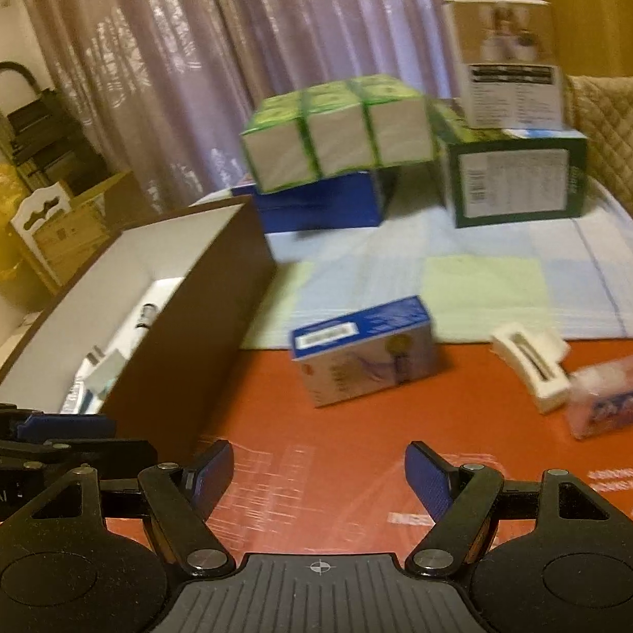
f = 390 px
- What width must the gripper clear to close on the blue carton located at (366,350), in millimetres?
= 74
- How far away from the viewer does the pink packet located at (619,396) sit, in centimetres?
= 21.7
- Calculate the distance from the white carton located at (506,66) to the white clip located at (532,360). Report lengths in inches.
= 14.2
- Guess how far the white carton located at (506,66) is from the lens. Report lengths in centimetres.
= 33.1
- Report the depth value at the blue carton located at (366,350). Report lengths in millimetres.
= 314
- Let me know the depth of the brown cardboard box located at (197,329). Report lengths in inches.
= 14.2
